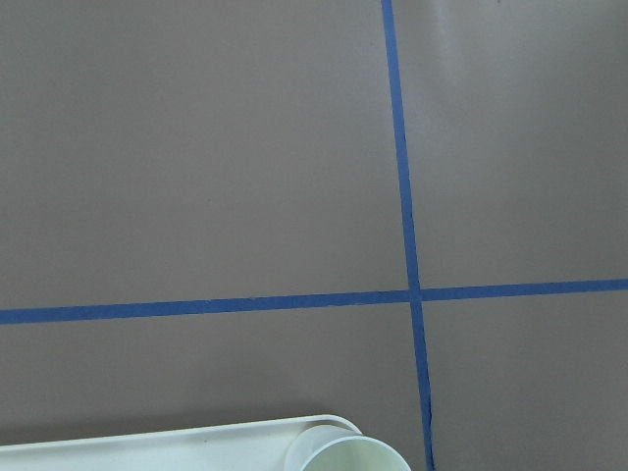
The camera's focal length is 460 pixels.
Depth estimate for the spot at (128, 243), please. Give it in centimeters. Leave out the unit.
Answer: 33.9
depth from camera for the spot at (369, 357)
Give it in centimeters. Leave out the unit.
Answer: 35.9
Distance of the spot at (439, 34) from the lens in centimeters? Leave out the unit.
Answer: 42.6
